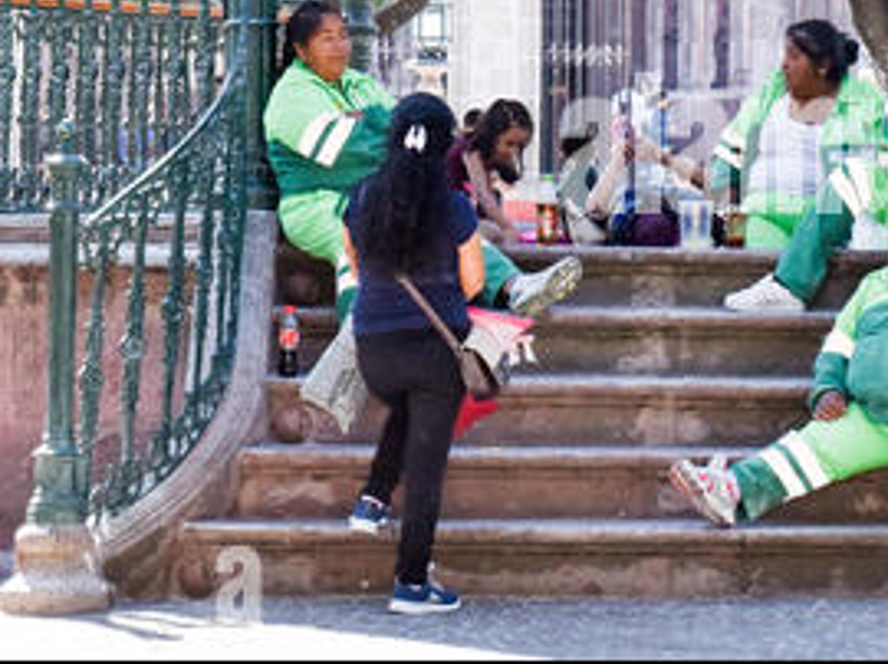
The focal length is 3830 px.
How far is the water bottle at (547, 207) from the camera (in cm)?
1893.0
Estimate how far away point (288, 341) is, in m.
14.092
